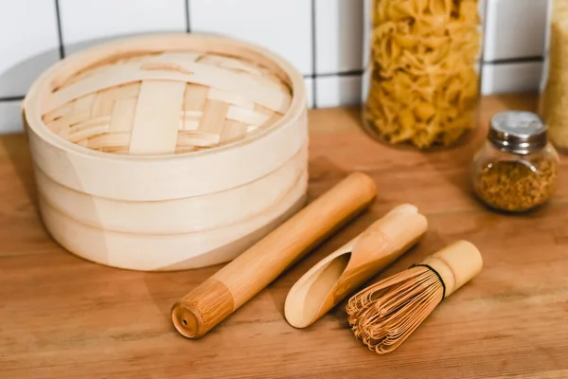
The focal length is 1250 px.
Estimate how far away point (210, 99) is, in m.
0.921
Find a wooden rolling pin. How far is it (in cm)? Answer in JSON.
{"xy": [270, 256], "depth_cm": 89.7}
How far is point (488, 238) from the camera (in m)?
0.962
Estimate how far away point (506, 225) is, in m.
0.979
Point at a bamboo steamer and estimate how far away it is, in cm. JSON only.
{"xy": [168, 151], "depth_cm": 89.2}
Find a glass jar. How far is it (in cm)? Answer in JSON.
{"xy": [515, 163], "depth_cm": 96.5}
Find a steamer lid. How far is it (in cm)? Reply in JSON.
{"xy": [167, 102], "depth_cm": 91.2}
